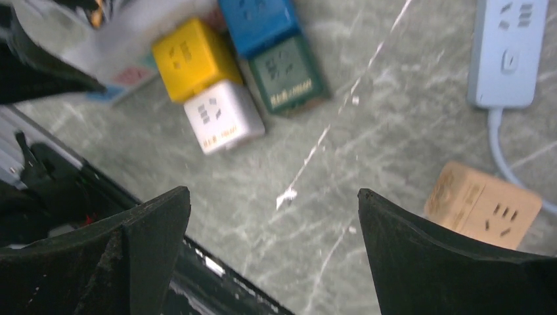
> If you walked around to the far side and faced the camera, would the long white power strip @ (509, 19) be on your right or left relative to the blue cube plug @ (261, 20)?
left
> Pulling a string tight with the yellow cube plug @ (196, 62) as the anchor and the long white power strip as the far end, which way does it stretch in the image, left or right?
right
